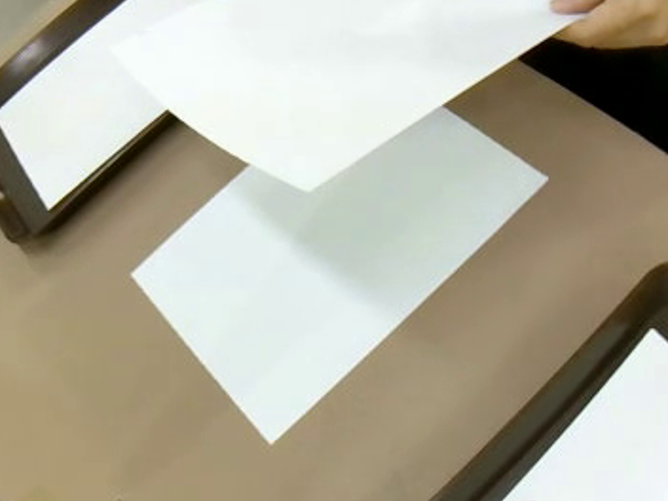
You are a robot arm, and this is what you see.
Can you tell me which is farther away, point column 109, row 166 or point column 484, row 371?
Point column 109, row 166.
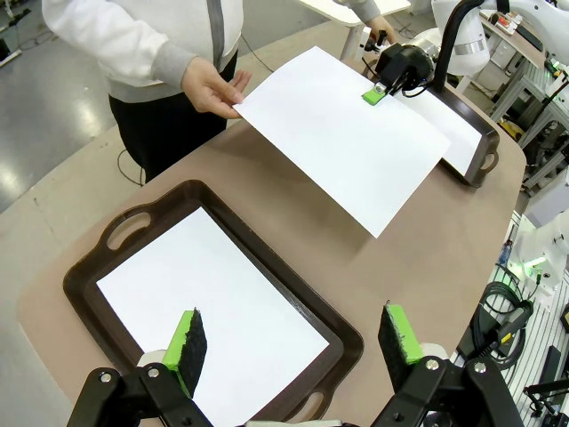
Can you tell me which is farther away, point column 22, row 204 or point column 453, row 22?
Point column 22, row 204.
